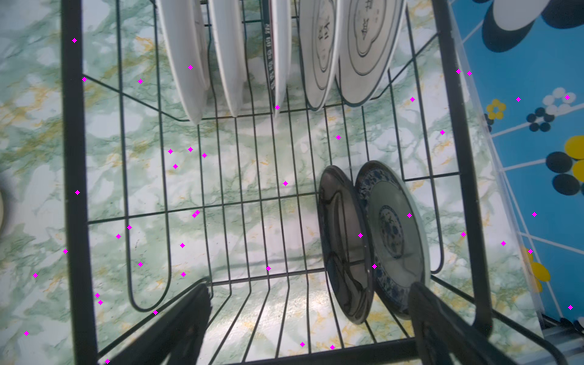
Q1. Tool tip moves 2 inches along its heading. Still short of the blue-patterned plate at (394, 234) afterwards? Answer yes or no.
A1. Yes.

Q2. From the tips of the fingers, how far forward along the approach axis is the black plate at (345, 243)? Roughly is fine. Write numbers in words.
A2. Four inches.

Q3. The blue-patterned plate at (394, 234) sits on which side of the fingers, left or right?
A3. Right.

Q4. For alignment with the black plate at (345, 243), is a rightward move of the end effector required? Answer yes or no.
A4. Yes.

